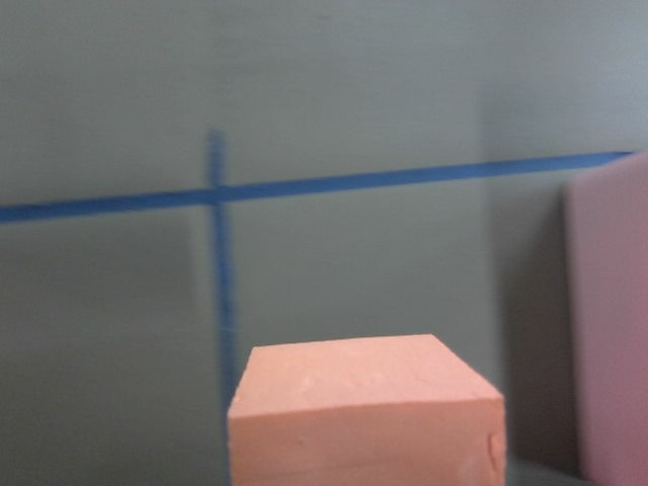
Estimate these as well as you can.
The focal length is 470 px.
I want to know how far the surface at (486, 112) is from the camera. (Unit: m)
0.328 m

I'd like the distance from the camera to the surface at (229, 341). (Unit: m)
0.289 m

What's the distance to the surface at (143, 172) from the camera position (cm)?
28.2 cm

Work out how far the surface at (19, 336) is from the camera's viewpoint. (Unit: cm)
26.6 cm

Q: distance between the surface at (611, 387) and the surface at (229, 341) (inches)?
9.7 in

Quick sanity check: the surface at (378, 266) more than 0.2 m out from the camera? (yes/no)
yes

